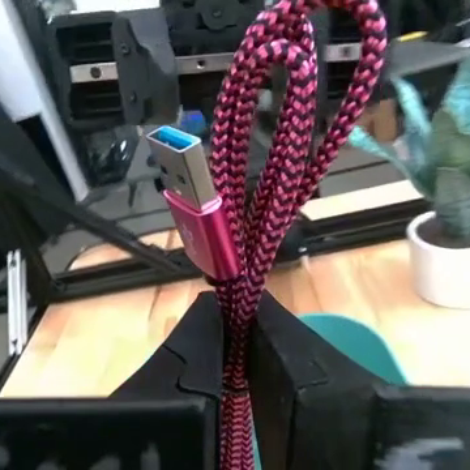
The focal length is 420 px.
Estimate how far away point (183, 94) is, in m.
0.227
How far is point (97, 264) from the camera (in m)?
0.741
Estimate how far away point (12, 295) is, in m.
0.636
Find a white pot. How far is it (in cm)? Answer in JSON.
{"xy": [458, 274], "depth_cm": 44.0}
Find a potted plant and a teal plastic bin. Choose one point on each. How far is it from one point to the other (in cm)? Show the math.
Potted plant: at (444, 161), depth ≈ 38.4 cm
Teal plastic bin: at (354, 338), depth ≈ 31.5 cm
Difference across the image ≈ 18.2 cm
Depth difference = 38.4 - 31.5 = 6.9 cm
Straight-line distance = √(difference across the image² + depth difference²) = √(18.2² + 6.9²) = 19.5 cm
